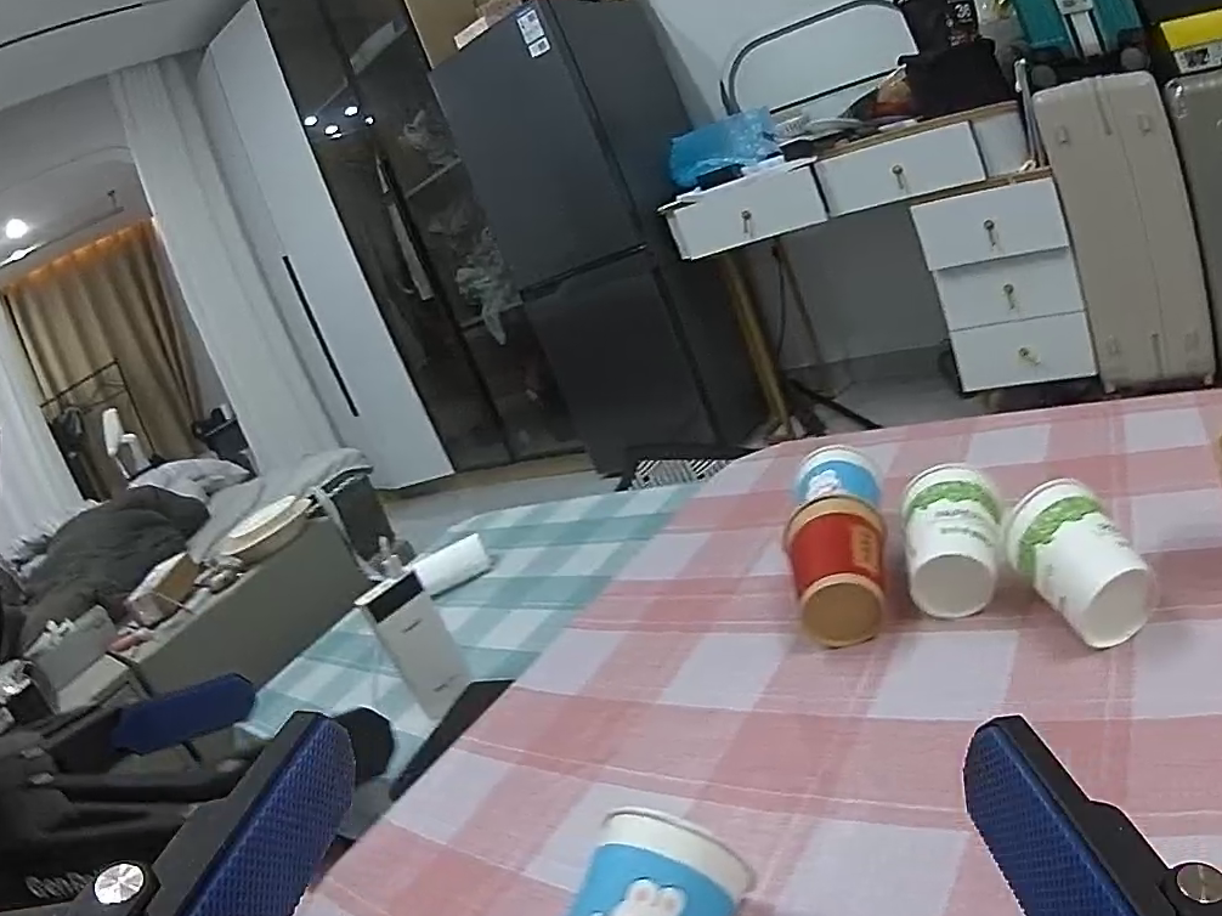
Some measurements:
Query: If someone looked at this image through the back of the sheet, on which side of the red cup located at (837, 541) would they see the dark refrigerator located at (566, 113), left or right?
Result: right
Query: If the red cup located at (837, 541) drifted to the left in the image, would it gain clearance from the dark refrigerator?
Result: no
